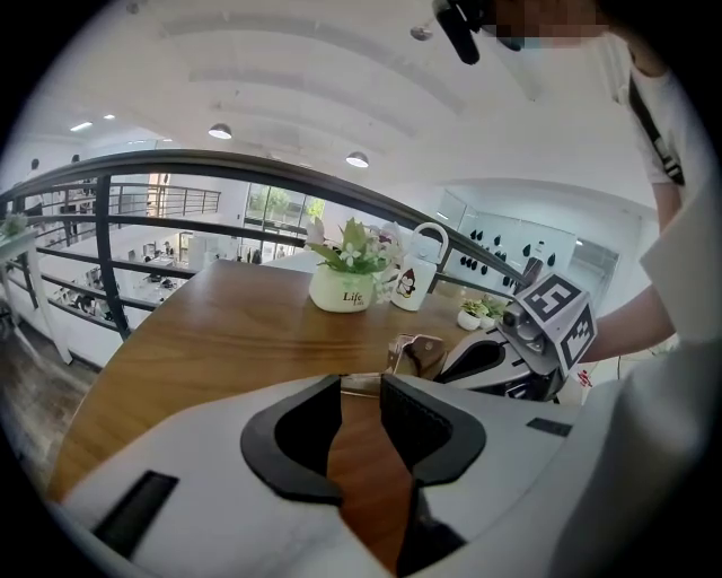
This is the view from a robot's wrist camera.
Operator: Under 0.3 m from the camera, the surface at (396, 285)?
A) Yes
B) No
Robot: B)
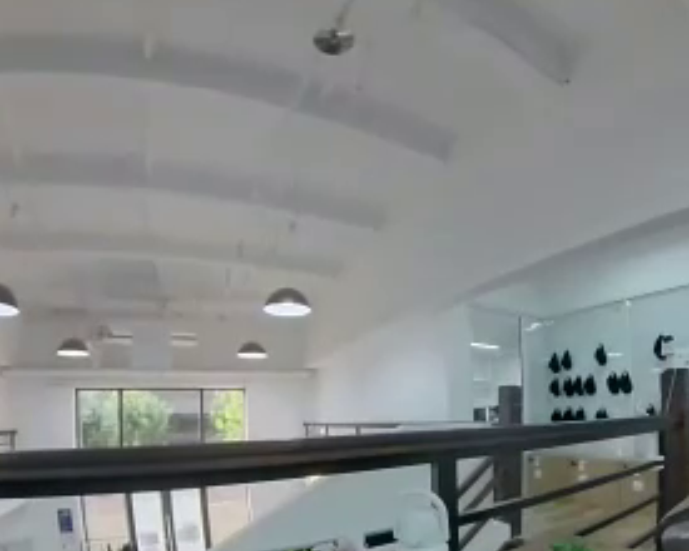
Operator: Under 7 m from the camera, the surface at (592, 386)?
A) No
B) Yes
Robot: B)
